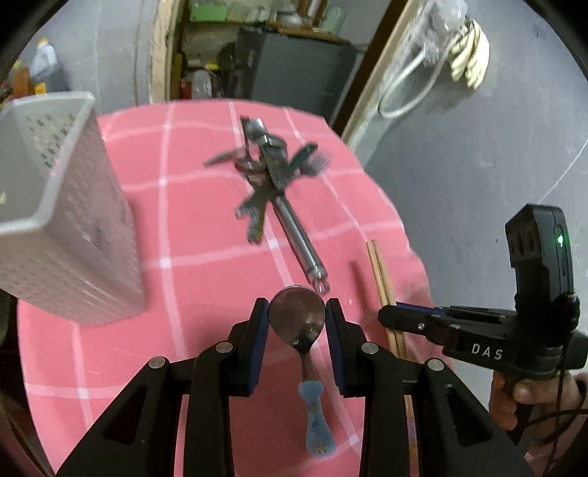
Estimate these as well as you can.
The range from the camera to pixel x=450, y=170 is 55.8 cm.
The range from the camera to pixel x=181, y=311 is 16.0 cm.
The range from the camera to pixel x=190, y=90 is 104.0 cm.
The range from the camera to pixel x=338, y=181 is 30.2 cm.
